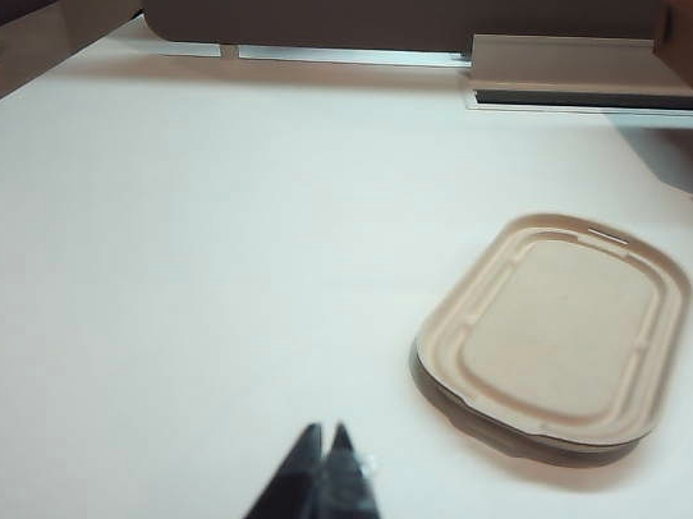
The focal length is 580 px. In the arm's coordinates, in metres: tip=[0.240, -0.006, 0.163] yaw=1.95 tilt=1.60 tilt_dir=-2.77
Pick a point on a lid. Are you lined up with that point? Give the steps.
Lid: at (555, 339)
Spot straight below the gripper: below the picture
Offset right in the picture ~ 0.105 m
Offset up in the picture ~ 0.192 m
Picture right, in the arm's axes = (cos(yaw), sin(yaw)) = (cos(1.95), sin(1.95)) = (-0.370, 0.929)
Picture up, in the arm's axes = (-sin(yaw), cos(yaw)) = (-0.929, -0.370)
Move = offset right * picture right + offset up * picture up = 0.105 * (-0.370, 0.929) + 0.192 * (-0.929, -0.370) = (-0.217, 0.027) m
Goal = tip + move = (0.240, -0.006) + (-0.217, 0.027) = (0.023, 0.021) m
Length of the move = sqrt((-0.217)**2 + 0.027**2) = 0.219 m
Lined up (within 0.02 m)? 0.219 >= 0.02, so no
